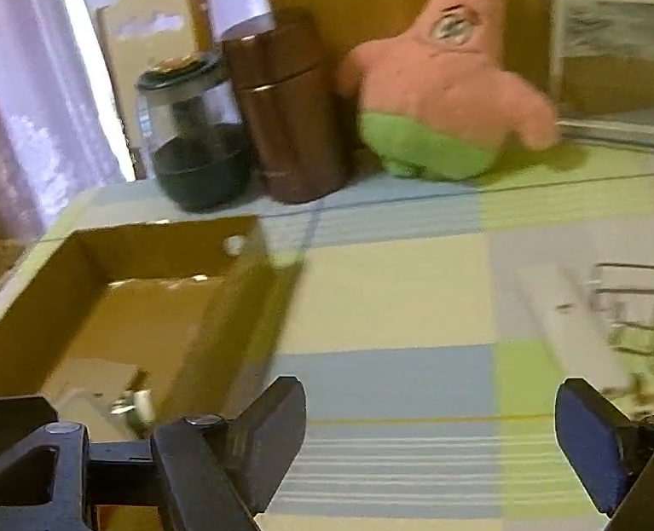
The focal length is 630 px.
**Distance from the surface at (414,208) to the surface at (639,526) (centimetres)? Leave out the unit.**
56.7

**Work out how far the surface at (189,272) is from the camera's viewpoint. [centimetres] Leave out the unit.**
61.4

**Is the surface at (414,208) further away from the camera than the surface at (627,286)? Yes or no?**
Yes

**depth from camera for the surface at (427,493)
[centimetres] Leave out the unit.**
35.7

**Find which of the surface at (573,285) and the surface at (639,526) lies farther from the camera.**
surface at (573,285)

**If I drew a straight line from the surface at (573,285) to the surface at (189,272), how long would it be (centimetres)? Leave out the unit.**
35.6

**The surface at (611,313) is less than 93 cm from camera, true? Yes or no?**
Yes

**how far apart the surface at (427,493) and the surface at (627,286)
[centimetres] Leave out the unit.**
22.6

